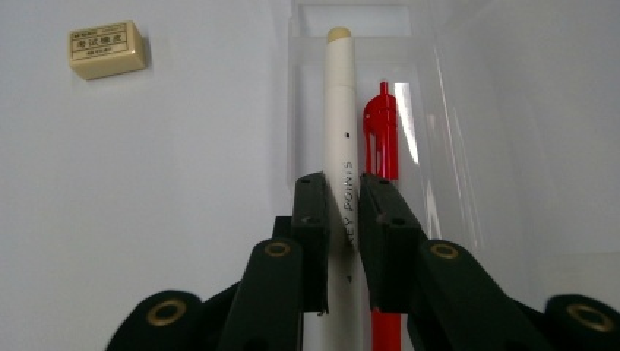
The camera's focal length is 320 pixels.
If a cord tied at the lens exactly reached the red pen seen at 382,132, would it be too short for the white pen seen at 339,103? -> no
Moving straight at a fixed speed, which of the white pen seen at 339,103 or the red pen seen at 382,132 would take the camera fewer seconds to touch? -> the white pen
